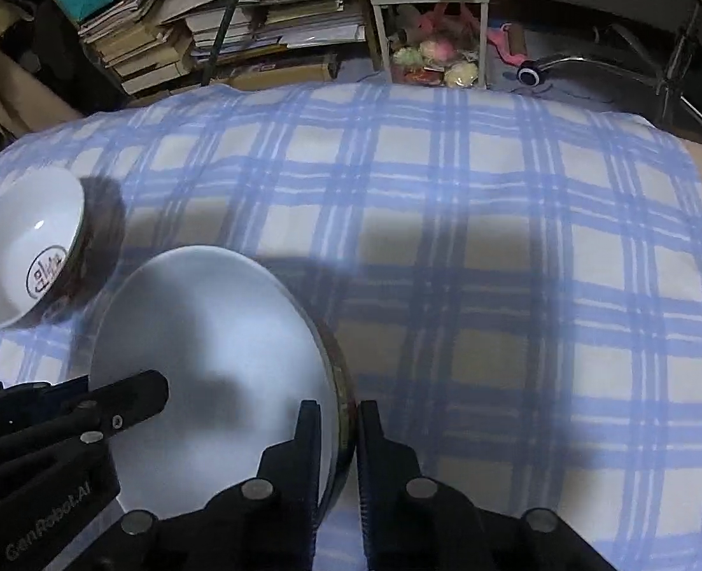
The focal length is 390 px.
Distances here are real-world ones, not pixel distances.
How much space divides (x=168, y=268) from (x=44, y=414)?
7.7 cm

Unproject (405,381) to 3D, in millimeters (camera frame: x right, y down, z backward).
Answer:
(22, 38, -151)

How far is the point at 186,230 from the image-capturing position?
200 mm

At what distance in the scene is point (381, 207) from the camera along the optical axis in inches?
7.43

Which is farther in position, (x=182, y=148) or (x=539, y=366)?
(x=182, y=148)

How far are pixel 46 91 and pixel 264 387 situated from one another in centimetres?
109.4

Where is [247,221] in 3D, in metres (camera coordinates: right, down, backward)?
(-0.053, -0.033, -0.196)

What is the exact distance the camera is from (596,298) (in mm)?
148

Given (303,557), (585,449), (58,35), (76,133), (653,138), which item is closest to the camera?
(303,557)

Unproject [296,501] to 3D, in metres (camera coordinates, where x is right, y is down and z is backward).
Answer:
(-0.011, 0.044, -0.072)

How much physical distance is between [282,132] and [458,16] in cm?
83.2

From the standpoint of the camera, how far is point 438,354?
0.15m

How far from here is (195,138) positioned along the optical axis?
0.24 meters

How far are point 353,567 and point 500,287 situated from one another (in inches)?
5.13

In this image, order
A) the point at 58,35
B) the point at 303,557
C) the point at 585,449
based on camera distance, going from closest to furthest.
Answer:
the point at 303,557, the point at 585,449, the point at 58,35

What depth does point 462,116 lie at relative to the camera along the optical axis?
0.21 meters

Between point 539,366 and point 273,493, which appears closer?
point 273,493

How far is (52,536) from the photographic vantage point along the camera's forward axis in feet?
0.17

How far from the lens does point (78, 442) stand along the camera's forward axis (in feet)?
0.27

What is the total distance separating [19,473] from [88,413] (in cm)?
4.0

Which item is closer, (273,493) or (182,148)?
(273,493)

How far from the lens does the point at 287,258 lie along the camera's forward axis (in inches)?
7.31
